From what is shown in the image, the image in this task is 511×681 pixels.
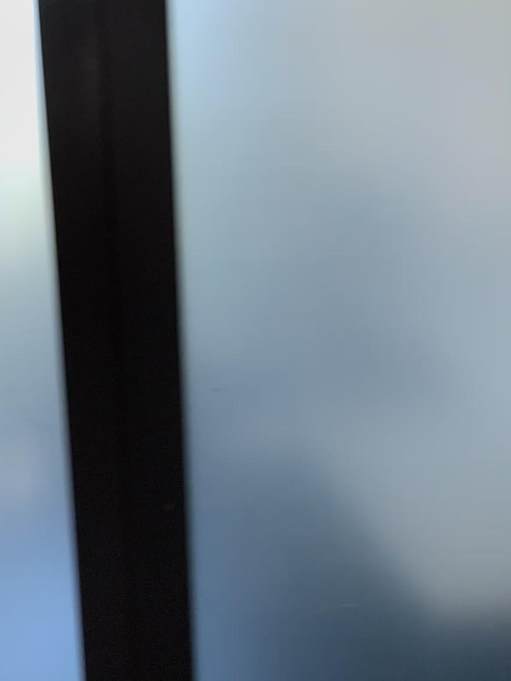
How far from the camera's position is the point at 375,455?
129 centimetres

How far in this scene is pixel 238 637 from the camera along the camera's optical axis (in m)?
1.30

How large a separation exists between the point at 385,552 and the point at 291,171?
0.54 m

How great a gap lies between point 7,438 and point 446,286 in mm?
601

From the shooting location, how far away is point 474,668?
54.6 inches

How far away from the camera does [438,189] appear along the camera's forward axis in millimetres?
1217

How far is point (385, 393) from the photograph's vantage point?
1267mm

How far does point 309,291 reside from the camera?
4.01ft

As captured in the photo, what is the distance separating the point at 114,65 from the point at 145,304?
0.28 metres

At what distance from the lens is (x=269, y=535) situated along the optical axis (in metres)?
1.28

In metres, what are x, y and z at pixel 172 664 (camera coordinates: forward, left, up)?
(1.28, 0.11, -0.44)

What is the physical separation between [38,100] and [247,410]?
465 millimetres

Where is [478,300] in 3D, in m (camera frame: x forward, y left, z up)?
(1.26, -0.29, 0.05)

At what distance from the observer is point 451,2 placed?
118 centimetres

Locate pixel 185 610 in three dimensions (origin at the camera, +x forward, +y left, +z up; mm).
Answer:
(1250, 93, -359)

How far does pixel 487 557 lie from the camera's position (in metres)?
1.35
